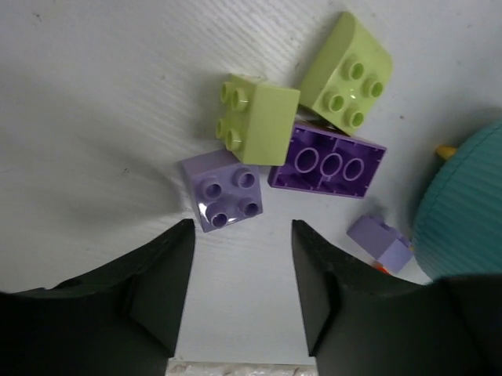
Input: If the upturned purple rectangular plastic brick located at column 328, row 166 is going to bump into the small lilac square plastic brick located at column 223, row 190 by moving sideways, it has to move which way in the picture, right or left?
Output: Left
Input: If the small lilac square plastic brick located at column 223, row 190 started tipping sideways toward the upturned purple rectangular plastic brick located at column 328, row 166, which side of the small lilac square plastic brick located at column 223, row 190, left or right as the camera sees it, would need a brace?
Output: Right
Input: If I push the round teal plastic dish located at column 463, row 211 from its left side, will it move toward the centre or away from the centre of the photo?
Output: Away from the centre
